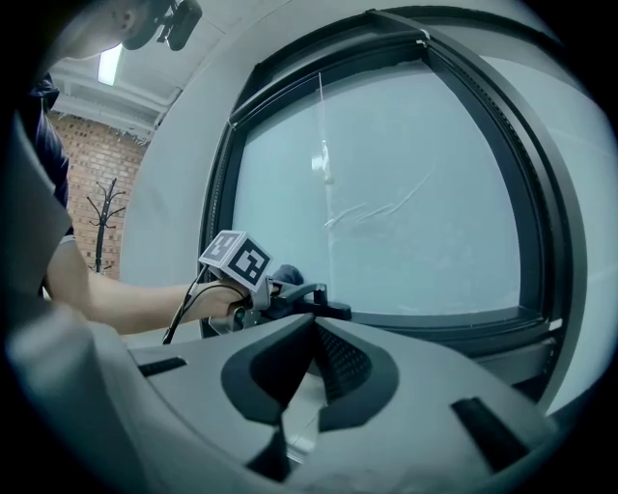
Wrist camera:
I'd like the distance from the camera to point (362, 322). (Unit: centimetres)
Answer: Approx. 21.1 cm.
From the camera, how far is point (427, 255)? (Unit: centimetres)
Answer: Approx. 21.6 cm.
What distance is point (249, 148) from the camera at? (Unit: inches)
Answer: Approx. 20.7 in.
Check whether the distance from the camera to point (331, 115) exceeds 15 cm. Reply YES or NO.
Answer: YES.
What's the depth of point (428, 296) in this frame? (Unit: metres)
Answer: Approx. 0.206 m.
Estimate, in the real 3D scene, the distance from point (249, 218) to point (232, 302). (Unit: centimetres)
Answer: Approx. 31.9 cm.
